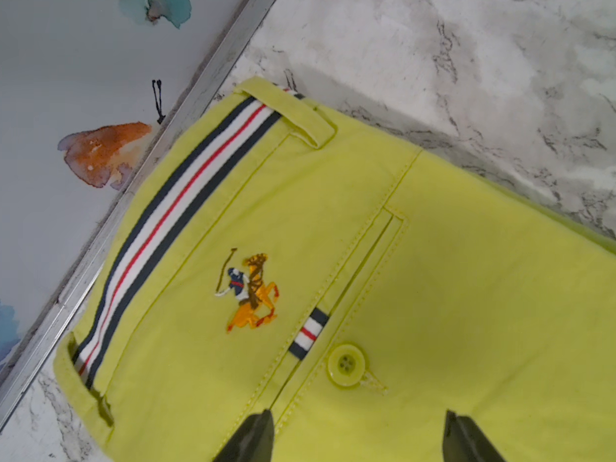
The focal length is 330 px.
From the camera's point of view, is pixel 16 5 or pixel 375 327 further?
pixel 16 5

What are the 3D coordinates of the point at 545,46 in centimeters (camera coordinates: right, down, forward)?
(14.3, -10.4, 18.4)

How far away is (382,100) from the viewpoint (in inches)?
8.16

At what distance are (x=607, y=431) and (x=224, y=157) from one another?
225mm

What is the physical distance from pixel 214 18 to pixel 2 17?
0.453 ft

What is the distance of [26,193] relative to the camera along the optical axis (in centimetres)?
26.0

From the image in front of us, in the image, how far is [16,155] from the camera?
0.246 meters

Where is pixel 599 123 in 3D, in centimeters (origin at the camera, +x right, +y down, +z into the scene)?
(16.3, -5.7, 16.7)

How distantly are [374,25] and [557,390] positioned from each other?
22.1 cm

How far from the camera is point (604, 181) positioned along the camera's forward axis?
16.0 cm

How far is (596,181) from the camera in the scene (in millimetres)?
161

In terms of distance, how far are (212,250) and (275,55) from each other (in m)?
0.134

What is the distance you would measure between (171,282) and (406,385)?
0.136 meters

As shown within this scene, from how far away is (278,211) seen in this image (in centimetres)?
18.9

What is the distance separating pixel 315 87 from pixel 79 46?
15.7cm

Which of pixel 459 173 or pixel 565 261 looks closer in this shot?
pixel 565 261

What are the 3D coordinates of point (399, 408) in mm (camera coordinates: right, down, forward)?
(43, 78, 148)

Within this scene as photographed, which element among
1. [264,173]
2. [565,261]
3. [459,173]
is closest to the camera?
[565,261]

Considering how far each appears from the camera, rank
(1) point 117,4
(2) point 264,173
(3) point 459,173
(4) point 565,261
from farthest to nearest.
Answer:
(1) point 117,4
(2) point 264,173
(3) point 459,173
(4) point 565,261

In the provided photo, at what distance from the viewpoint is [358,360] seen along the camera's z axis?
15.7 cm

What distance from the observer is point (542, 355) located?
0.134 metres

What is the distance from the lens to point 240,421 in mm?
163
